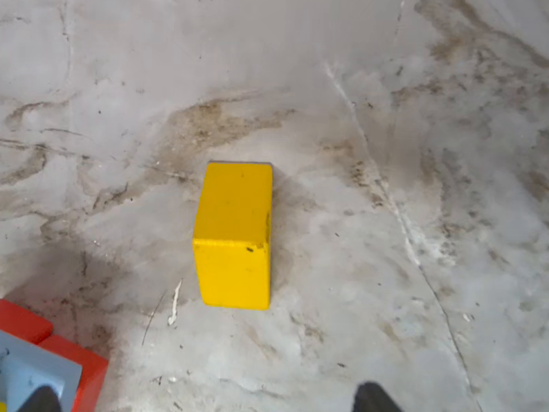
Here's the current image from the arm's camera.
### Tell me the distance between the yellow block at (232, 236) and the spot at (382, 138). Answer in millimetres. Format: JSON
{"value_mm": 76}

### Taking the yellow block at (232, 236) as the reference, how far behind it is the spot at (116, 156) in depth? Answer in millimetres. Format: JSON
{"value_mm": 27}

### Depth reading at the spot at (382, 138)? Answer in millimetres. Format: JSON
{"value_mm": 203}

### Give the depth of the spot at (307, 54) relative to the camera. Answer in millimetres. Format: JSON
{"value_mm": 202}

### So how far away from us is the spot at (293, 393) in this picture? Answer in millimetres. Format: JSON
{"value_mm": 209}

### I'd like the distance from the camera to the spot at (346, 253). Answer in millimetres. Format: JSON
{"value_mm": 206}

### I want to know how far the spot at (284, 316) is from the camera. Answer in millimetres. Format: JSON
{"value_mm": 208}

